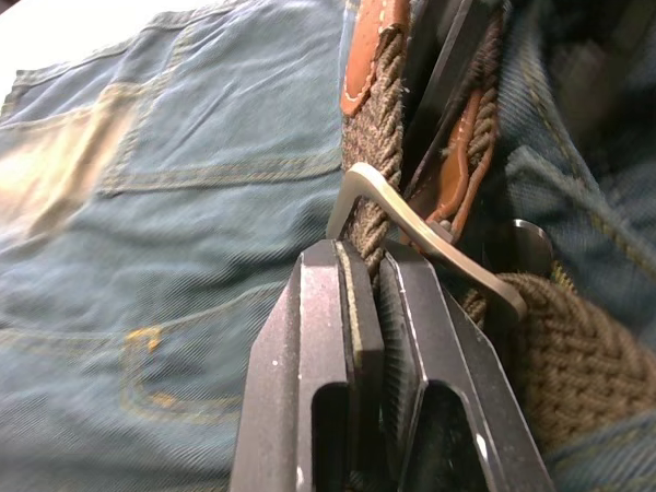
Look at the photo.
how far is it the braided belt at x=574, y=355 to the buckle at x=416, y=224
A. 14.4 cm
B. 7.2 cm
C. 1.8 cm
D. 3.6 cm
D. 3.6 cm
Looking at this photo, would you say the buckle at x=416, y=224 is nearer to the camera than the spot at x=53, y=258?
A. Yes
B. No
A. Yes
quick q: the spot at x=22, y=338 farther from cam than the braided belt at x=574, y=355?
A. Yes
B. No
A. Yes
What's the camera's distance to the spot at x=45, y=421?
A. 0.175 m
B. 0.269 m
A. 0.175 m
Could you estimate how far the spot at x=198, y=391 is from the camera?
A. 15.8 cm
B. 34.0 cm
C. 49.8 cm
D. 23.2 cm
A. 15.8 cm
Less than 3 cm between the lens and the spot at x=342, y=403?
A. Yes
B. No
B. No
